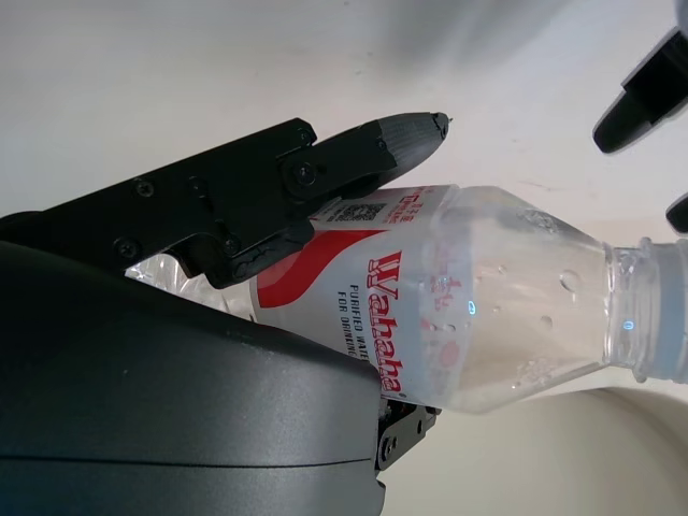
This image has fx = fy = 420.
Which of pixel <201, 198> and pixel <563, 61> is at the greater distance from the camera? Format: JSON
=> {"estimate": "pixel <563, 61>"}
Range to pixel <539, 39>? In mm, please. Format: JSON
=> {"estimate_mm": 228}
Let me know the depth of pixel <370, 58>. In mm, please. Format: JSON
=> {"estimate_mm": 222}
